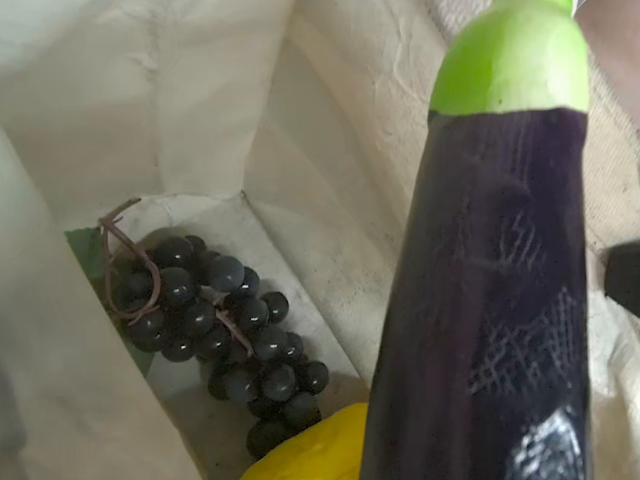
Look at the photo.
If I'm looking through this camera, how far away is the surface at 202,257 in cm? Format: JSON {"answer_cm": 29.2}
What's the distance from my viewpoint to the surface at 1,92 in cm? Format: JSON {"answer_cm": 15.0}
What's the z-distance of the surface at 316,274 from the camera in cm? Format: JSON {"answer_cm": 33.8}
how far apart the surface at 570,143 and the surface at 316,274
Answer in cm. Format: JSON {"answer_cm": 25.9}
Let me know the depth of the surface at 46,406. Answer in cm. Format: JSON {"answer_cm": 11.4}
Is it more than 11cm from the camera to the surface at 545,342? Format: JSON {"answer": false}
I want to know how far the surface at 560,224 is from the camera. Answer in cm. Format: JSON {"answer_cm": 8.0}
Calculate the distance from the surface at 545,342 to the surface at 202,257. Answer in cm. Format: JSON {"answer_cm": 23.6}
